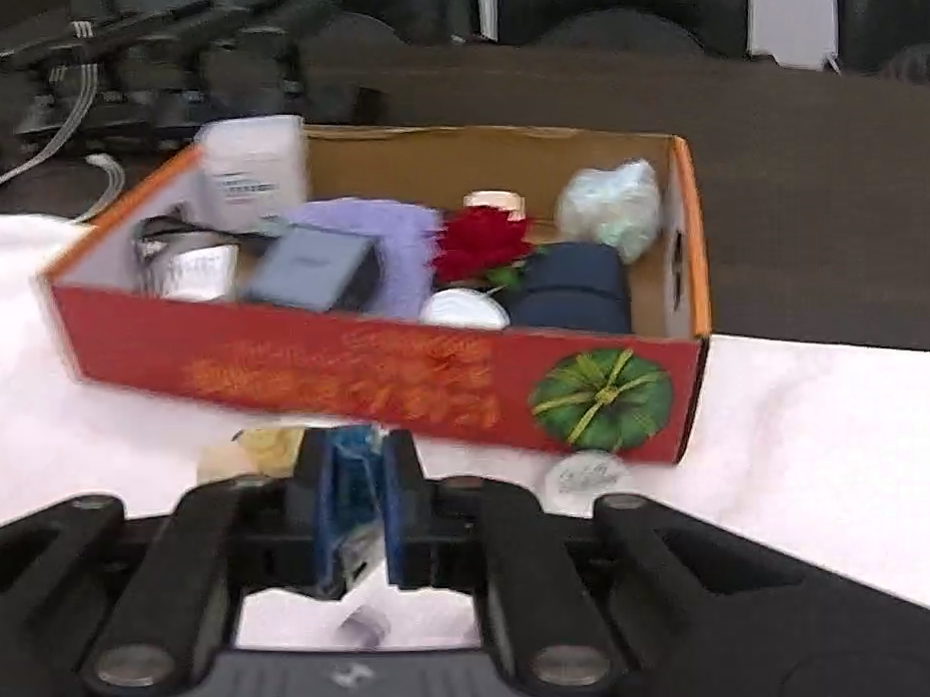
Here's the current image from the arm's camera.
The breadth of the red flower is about 4.7 centimeters.
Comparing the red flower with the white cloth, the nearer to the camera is the white cloth.
